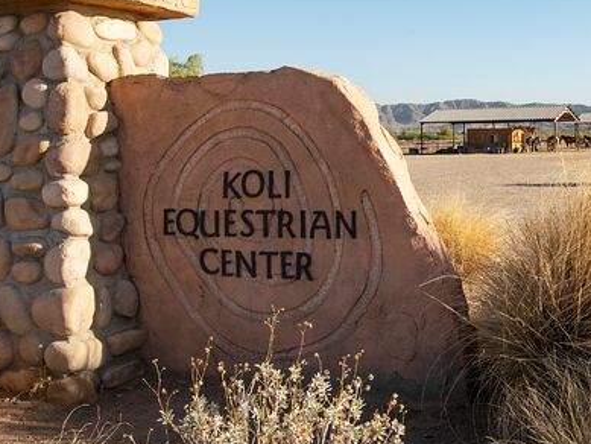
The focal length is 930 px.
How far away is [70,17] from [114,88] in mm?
467

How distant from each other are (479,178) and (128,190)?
16598mm

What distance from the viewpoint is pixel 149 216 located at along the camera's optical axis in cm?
565

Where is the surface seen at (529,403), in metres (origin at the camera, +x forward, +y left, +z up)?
(4.09, -1.04, -0.81)

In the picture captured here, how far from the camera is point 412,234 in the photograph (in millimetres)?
4774

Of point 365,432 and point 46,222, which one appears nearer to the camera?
point 365,432

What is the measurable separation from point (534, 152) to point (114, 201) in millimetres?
37579

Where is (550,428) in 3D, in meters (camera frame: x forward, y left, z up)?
(3.71, -1.03, -0.83)

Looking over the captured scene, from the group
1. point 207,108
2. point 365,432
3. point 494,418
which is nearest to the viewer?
point 365,432

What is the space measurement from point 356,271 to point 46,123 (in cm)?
193

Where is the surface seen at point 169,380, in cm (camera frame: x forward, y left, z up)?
(567, 68, -89)

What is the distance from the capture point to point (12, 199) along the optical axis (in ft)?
18.1

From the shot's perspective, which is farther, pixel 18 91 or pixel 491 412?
pixel 18 91

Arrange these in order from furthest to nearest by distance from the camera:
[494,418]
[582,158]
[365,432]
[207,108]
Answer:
[582,158]
[207,108]
[494,418]
[365,432]

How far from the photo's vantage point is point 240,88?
522cm

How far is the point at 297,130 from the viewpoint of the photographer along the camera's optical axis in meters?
5.04

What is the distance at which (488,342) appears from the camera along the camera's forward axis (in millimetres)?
4720

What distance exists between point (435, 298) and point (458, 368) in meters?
0.39

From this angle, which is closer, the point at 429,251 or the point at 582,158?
the point at 429,251

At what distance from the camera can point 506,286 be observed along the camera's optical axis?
4820 millimetres

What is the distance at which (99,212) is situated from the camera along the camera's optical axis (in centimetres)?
561

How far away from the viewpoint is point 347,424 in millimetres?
3288

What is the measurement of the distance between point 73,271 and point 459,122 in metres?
54.9
